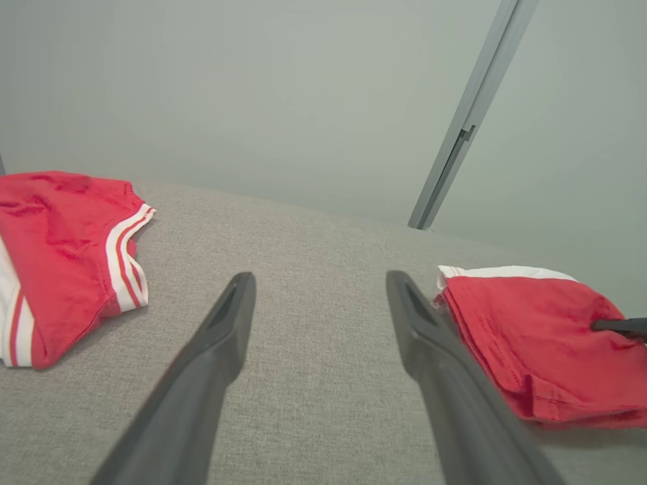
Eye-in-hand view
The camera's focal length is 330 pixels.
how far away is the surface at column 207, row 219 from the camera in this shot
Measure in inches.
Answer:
15.4 in or so.
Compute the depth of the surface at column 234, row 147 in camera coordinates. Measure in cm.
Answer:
The depth is 72.6 cm.
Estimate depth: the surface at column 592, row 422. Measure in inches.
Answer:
I'd estimate 8.7 in.
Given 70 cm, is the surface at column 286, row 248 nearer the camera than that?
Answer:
Yes.
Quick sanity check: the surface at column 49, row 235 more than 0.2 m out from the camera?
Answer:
Yes.
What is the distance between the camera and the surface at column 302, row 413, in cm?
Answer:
That's 21.0 cm.
